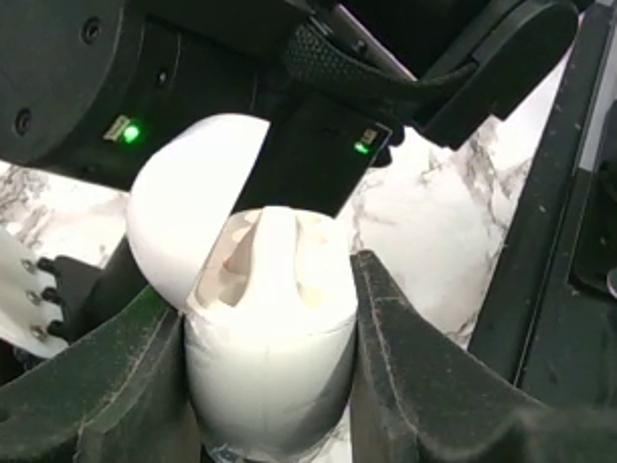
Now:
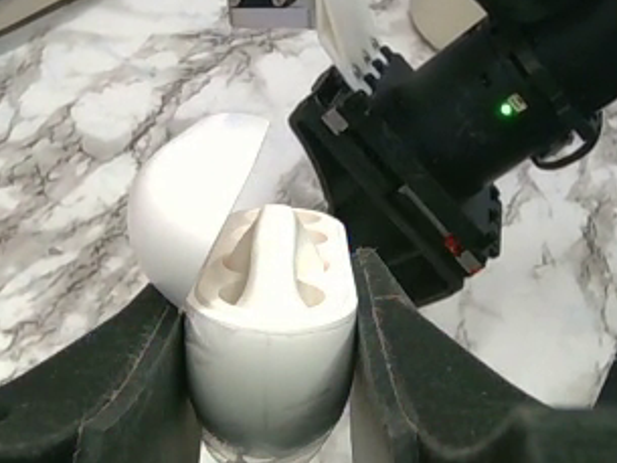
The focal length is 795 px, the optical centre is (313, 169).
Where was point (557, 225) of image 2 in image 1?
hidden
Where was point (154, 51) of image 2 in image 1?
hidden
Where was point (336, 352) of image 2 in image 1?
moved
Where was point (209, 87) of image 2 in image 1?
hidden
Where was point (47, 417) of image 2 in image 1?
on the gripper
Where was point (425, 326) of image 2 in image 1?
on the gripper
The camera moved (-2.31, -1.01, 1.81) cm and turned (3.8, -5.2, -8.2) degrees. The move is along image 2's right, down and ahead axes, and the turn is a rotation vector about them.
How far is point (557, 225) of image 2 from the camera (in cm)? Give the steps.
Match in image 1: hidden, so can't triangulate
Estimated depth ≈ 52.3 cm
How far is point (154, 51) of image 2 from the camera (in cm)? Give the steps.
Match in image 1: hidden, so can't triangulate
Estimated depth ≈ 55.7 cm
